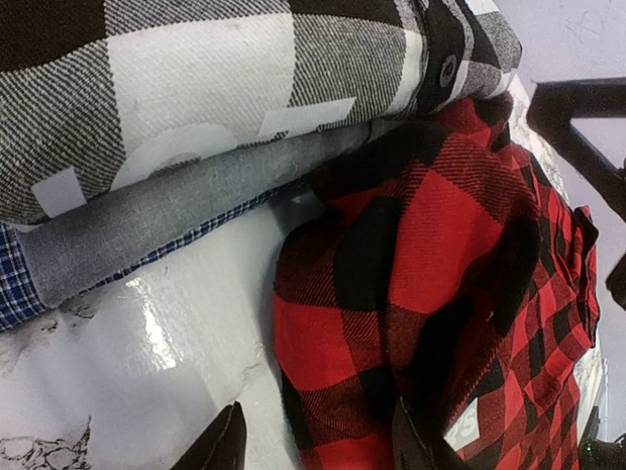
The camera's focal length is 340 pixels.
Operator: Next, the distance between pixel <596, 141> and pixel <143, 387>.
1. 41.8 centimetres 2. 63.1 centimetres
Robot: 2
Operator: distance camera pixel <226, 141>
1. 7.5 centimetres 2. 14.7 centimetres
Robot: 1
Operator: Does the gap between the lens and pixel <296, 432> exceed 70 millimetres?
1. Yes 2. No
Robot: 1
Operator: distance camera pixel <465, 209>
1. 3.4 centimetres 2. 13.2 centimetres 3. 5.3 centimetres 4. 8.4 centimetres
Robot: 4
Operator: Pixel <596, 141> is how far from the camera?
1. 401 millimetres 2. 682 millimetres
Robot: 1
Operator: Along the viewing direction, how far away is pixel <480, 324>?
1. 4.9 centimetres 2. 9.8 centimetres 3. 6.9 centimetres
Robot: 2
